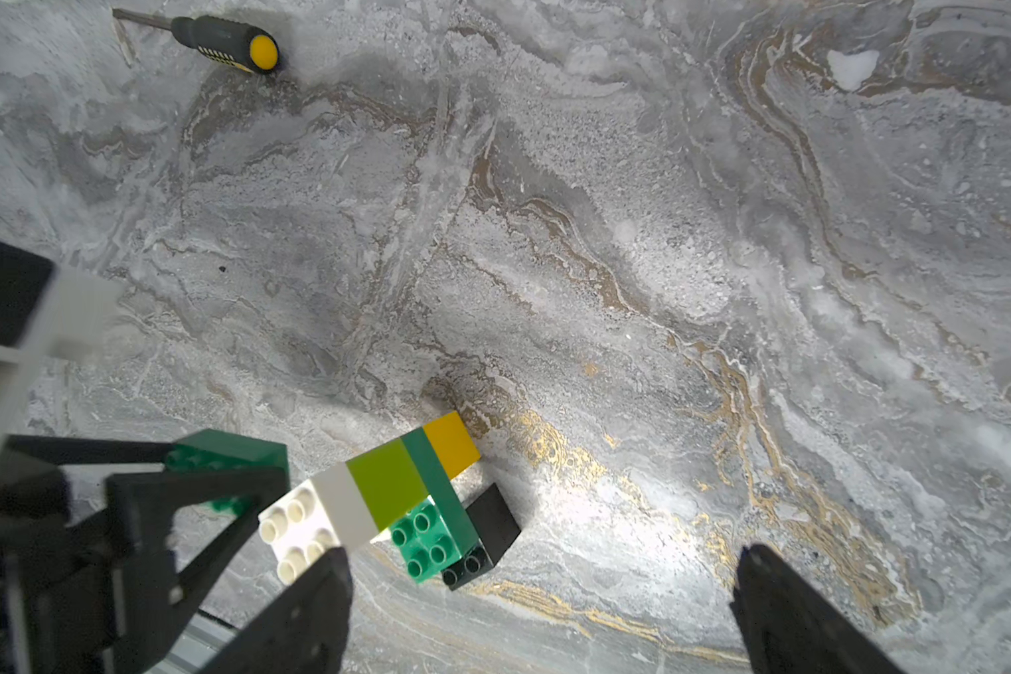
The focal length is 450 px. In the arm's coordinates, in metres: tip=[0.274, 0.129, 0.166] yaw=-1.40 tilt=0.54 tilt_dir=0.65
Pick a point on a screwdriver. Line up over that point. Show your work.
Screwdriver: pixel (223, 39)
Spot straight below the gripper: (629, 420)
Error right in the picture ≈ -0.262 m
Error up in the picture ≈ 0.222 m
Picture right, in the arm's axes = (cos(yaw), sin(yaw)) = (cos(-1.40), sin(-1.40)) = (0.170, -0.985)
Picture up, in the arm's axes = (-sin(yaw), cos(yaw)) = (0.985, 0.170)
Move = error right × picture right + error up × picture up = -0.262 × (0.170, -0.985) + 0.222 × (0.985, 0.170) = (0.174, 0.296) m
Target = tip + move = (0.274, 0.129) + (0.174, 0.296) = (0.448, 0.425) m
Length of the move = √(0.174² + 0.296²) = 0.343 m
Lined up already (within 0.02 m)? 0.343 ≥ 0.02, so no
